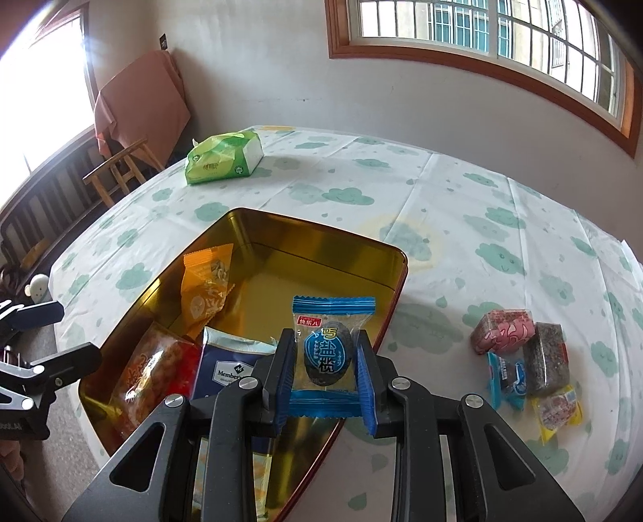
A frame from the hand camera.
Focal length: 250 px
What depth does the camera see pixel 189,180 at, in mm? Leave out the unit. 388
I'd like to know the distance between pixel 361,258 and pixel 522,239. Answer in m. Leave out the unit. 0.239
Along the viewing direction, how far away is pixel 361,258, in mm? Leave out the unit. 203
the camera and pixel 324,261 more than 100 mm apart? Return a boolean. true
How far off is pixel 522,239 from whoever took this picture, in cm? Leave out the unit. 24.7
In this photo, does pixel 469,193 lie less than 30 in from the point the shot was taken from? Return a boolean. true
